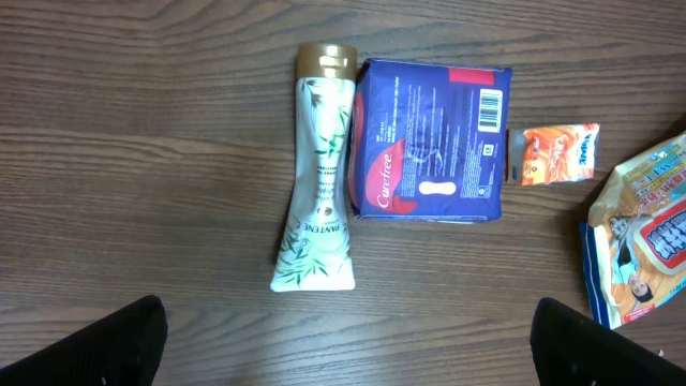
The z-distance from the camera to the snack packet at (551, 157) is 31 cm.
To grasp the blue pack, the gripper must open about 12 cm.
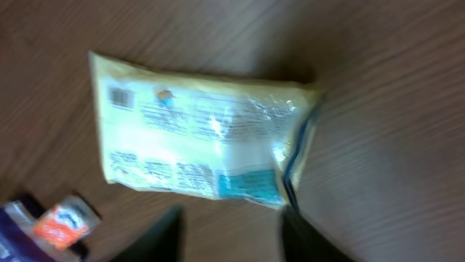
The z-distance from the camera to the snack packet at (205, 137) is 20 cm.
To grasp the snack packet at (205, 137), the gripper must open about 12 cm.
